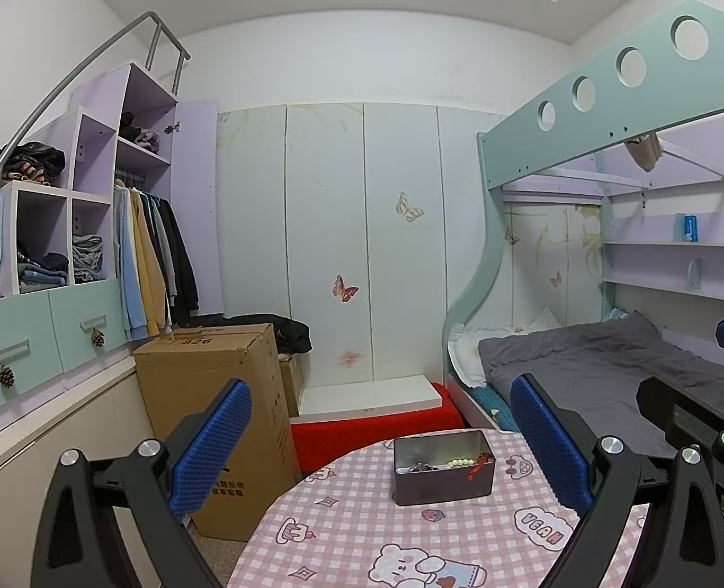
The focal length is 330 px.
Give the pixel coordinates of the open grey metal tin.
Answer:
(441, 468)

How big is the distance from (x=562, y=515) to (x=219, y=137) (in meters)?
1.88

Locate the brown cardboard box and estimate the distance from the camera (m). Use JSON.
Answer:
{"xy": [183, 381], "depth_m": 0.867}

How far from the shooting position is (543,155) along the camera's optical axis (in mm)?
1003

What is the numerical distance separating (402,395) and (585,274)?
133.4 cm

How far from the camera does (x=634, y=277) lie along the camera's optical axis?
141.0cm

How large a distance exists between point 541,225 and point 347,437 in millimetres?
1495

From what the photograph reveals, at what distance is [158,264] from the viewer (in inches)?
43.77

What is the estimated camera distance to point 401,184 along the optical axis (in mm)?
1547

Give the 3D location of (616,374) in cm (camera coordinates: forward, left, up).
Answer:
(98.6, -100.5, -33.4)

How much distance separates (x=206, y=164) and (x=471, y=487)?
5.393ft

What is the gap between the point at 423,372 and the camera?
167.7 cm

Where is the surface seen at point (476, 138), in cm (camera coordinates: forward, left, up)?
(153.9, -60.8, 83.6)

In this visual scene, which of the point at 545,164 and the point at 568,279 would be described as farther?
the point at 568,279

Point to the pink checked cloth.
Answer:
(358,585)

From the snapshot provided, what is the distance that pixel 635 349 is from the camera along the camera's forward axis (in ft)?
3.70

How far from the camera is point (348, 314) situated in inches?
63.32

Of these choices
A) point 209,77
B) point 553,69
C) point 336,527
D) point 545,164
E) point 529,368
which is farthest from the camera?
point 553,69

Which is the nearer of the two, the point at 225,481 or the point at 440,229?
the point at 225,481

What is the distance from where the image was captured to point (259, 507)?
0.94 m
